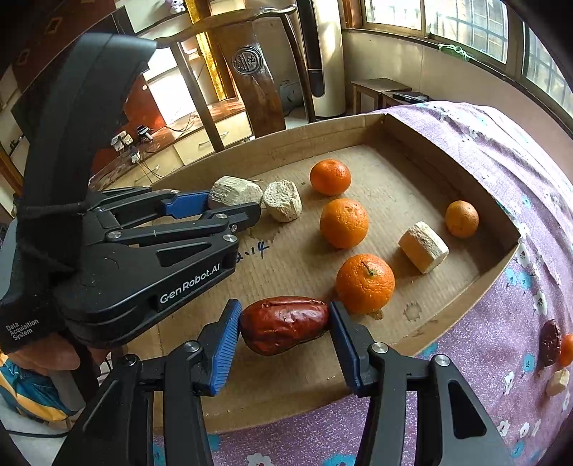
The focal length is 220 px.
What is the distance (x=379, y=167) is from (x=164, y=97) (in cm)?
193.6

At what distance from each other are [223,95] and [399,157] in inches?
73.88

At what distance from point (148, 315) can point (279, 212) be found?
0.399 ft

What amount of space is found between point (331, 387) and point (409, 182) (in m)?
0.193

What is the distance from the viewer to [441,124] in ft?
0.777

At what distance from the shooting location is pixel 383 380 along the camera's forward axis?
5.7 centimetres

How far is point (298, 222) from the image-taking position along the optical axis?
17.7 centimetres

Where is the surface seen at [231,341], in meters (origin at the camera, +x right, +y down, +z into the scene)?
(-0.024, 0.043, 0.092)

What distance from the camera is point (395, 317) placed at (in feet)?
0.423

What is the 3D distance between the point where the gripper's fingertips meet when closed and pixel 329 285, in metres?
0.037

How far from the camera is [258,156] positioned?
206 millimetres

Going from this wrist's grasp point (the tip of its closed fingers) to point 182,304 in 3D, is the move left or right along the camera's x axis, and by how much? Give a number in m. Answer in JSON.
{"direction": "left", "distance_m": 0.041}

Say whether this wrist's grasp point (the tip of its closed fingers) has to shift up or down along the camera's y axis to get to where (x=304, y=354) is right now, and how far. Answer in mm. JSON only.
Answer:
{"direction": "down", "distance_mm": 31}

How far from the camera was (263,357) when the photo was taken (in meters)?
0.129

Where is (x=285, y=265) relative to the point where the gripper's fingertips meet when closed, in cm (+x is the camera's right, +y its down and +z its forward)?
(0.1, -2.3, 2.9)

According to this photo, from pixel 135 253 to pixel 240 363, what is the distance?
0.320 ft

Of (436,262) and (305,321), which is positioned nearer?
(305,321)

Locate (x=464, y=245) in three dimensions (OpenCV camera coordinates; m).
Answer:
(0.158, -0.002, 0.144)

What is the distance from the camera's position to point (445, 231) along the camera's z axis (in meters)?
0.155

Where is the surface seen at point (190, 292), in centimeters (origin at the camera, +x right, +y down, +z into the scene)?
(-3.7, 1.8, 8.2)

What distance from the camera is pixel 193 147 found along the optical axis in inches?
55.62

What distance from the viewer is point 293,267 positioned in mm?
157

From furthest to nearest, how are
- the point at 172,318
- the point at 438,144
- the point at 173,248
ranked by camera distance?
the point at 438,144 > the point at 172,318 > the point at 173,248

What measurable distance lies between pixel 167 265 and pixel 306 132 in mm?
190

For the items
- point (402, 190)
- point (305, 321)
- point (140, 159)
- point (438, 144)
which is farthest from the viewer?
point (140, 159)

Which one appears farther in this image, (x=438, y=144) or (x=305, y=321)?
(x=438, y=144)

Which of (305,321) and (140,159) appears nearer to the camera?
(305,321)
